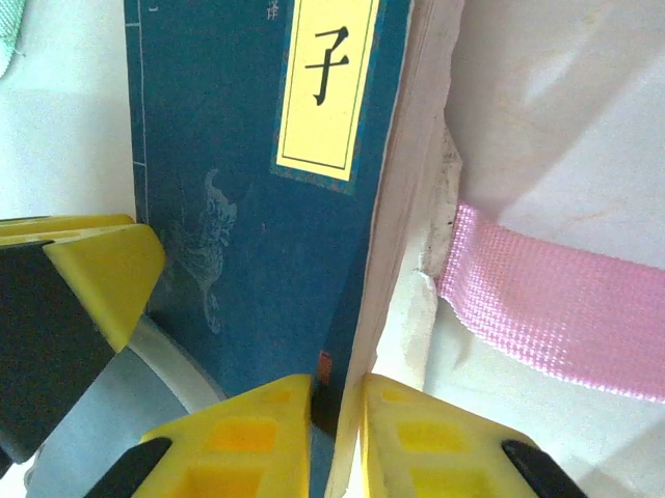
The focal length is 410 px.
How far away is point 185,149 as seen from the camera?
4.95 inches

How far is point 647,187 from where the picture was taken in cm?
8.6

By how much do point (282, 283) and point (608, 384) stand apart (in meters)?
0.081

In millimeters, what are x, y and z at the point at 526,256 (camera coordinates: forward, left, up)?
(98, -47, -2)

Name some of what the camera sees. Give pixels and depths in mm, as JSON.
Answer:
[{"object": "pink woven strap", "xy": [561, 301], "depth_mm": 96}]

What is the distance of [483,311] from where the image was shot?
0.104 meters

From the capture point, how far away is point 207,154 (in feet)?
0.386

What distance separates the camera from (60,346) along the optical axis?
0.106 m

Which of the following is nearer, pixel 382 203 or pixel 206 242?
pixel 382 203

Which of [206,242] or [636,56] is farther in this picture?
[206,242]

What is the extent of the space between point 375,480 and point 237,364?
7.0 cm

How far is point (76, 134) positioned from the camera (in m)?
0.190

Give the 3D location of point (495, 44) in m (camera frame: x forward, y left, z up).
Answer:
(0.095, -0.039, 0.048)

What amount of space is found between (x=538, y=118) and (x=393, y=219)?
1.78 inches

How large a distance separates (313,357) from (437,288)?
3.9 cm

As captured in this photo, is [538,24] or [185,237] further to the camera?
[185,237]

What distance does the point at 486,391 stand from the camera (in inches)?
4.53

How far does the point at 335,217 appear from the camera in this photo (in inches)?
3.32
